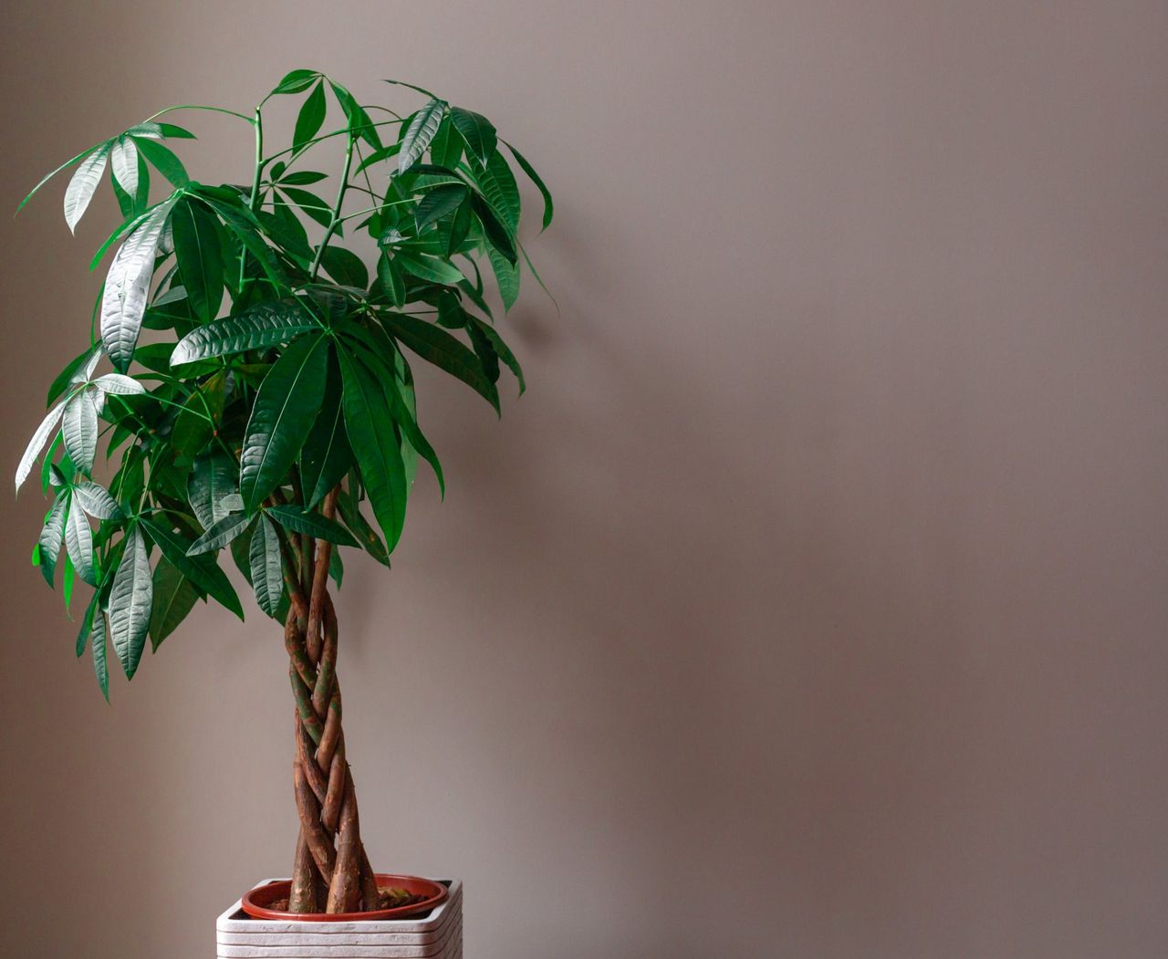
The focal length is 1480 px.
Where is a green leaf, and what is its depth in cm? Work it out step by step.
Position in the image: (374, 449)
Edges: (343, 350), (392, 549)
Size in pixels = sqrt((392 - 343)^2 + (549 - 350)^2) = 205 px
True size: about 17.7 cm
Distance = focal length * true size / size in pixels = 1480 * 17.7 / 205 = 127.8 cm
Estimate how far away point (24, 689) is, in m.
1.713
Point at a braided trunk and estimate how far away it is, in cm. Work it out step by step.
Position in the image: (322, 749)
Edges: (329, 493), (333, 910)
Size in pixels = sqrt((333 - 329)^2 + (910 - 493)^2) = 417 px
True size: about 40.1 cm
Distance = focal length * true size / size in pixels = 1480 * 40.1 / 417 = 142.3 cm
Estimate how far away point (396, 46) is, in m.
1.736
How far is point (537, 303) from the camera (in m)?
1.727
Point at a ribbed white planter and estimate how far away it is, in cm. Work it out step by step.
Position in the image: (346, 936)
Edges: (217, 941), (460, 929)
Size in pixels = sqrt((460 - 217)^2 + (941 - 929)^2) = 243 px
True size: about 22.6 cm
Distance = focal length * true size / size in pixels = 1480 * 22.6 / 243 = 137.6 cm
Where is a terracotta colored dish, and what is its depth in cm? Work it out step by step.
Position in the image: (384, 882)
Edges: (245, 908), (445, 896)
Size in pixels = sqrt((445 - 245)^2 + (908 - 896)^2) = 200 px
True size: about 20.2 cm
Distance = focal length * true size / size in pixels = 1480 * 20.2 / 200 = 149.5 cm
